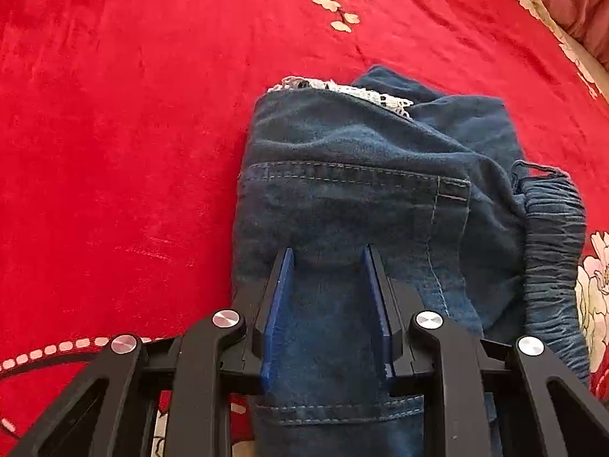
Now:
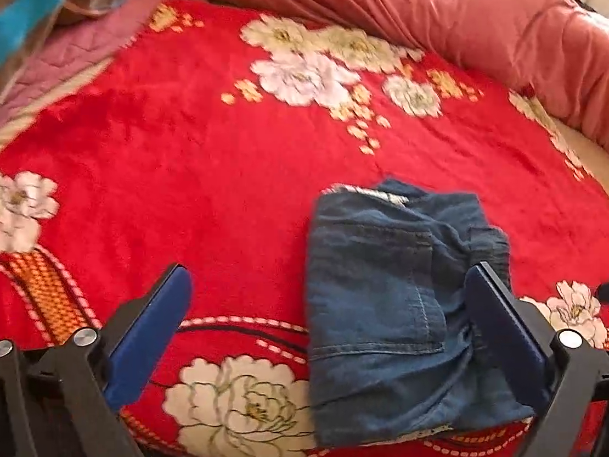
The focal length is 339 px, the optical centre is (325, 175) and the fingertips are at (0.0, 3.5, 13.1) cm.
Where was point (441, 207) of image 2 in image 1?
[461, 118]
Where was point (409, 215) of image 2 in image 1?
[426, 138]
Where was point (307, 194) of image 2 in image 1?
[245, 92]
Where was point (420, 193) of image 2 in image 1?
[428, 94]
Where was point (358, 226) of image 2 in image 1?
[332, 165]
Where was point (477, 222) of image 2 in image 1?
[510, 147]
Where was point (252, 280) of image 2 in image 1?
[152, 258]
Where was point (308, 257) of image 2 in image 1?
[238, 222]
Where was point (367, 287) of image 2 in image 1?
[350, 281]
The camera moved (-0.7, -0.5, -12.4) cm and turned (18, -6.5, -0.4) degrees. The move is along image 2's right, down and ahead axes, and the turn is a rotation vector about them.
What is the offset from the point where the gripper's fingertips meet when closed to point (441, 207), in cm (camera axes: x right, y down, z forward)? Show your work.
Same point in image 1: (461, 118)
Lens distortion: small
Corrected for the turn = (461, 118) rotated by (-18, 6.5, 0.4) degrees = (508, 226)
Shift in x = 508 - 441 = 67 px
Pixels from centre = 508 - 325 = 183 px
Depth = (focal length × move right - pixels from centre × move ahead) / shift = (339 × (-0.7) - 183 × (-12.4)) / 67 = (-237.3 - (-2269.2)) / 67 = 2031.9 / 67 = 30.3 cm
Right of the camera ≈ 10.9 cm
Down from the camera ≈ 3.0 cm
From the fingertips = (right, down, depth) - fingertips = (10.9, 3.0, 30.3) - (0.0, 3.5, 13.1) = (10.9, -0.5, 17.2) cm
Between the fingers? no
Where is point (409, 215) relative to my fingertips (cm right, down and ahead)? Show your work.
Same point in image 1: (426, 138)
Lens distortion: small
Corrected for the turn = (426, 138) rotated by (-18, 6.5, 0.4) degrees = (472, 247)
Shift in x = 472 - 409 = 63 px
Pixels from centre = 472 - 325 = 147 px
Depth = (focal length × move right - pixels from centre × move ahead) / shift = (339 × (-0.7) - 147 × (-12.4)) / 63 = (-237.3 - (-1822.8)) / 63 = 1585.5 / 63 = 25.2 cm
Right of the camera ≈ 6.4 cm
Down from the camera ≈ 3.0 cm
From the fingertips = (right, down, depth) - fingertips = (6.4, 3.0, 25.2) - (0.0, 3.5, 13.1) = (6.4, -0.5, 12.1) cm
Between the fingers? no
